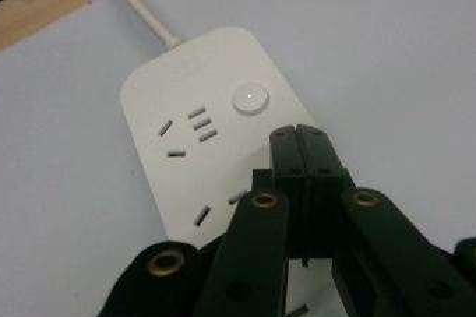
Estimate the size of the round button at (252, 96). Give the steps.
Actual size ~ 1.5 cm
Endpoints: (238, 111), (263, 86)
Size in the image = sqrt((263 - 238)**2 + (111 - 86)**2) = 35 px
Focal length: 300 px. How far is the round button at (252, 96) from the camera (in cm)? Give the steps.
Depth = focal length * actual size / size in the image = 300 * 1.5 / 35 = 12.9 cm
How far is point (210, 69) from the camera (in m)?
0.134
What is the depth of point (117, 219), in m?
0.145
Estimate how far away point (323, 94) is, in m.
0.160
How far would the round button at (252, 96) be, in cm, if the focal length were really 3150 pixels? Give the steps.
Depth = focal length * actual size / size in the image = 3150 * 1.5 / 35 = 135.0 cm
